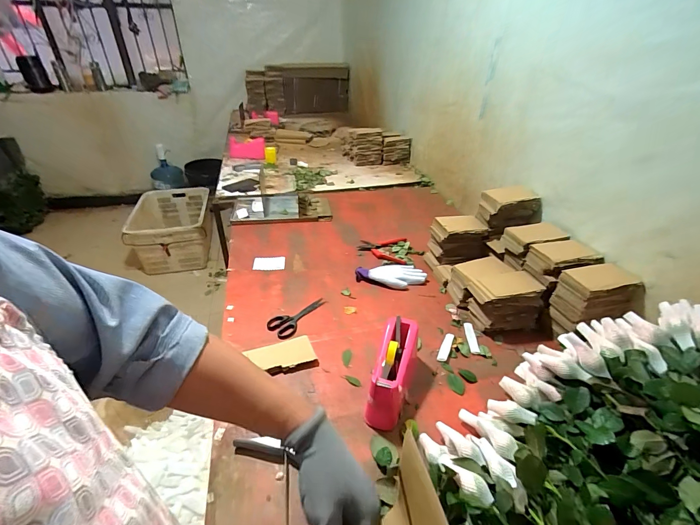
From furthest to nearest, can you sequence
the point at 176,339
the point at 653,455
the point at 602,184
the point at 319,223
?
1. the point at 319,223
2. the point at 602,184
3. the point at 653,455
4. the point at 176,339

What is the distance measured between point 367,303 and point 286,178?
98.5 cm

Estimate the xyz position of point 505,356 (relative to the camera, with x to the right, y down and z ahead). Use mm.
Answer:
(362, 218, 803)

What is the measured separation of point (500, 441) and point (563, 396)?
132mm

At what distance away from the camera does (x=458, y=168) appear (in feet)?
4.88

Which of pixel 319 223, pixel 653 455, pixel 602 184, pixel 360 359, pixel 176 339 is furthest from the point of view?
pixel 319 223

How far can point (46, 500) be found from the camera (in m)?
0.15

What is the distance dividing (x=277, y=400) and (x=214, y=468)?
33.0 cm

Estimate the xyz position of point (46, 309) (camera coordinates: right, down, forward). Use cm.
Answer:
(-24.7, 3.9, 27.6)

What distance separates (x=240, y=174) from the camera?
67.36 inches

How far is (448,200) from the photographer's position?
1.53m

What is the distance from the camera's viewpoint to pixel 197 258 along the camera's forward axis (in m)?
2.31

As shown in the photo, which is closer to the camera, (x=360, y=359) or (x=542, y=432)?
(x=542, y=432)

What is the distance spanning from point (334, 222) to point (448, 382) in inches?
29.97

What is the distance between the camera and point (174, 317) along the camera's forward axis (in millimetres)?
377

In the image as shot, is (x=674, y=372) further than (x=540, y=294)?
No

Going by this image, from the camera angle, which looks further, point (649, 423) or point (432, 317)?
point (432, 317)

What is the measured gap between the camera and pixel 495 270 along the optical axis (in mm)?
919

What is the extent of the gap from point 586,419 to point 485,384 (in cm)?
20.5

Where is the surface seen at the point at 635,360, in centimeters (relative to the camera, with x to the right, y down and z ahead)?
(45.3, 15.5, 54.9)

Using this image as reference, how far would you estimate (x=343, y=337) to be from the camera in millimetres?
841

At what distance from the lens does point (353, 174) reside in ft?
5.72

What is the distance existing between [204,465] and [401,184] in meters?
1.40
